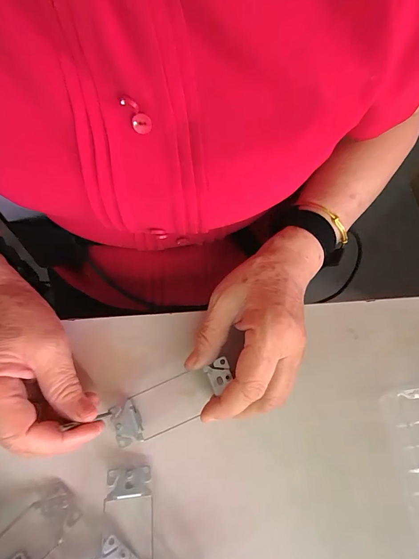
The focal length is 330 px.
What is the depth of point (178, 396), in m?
0.262
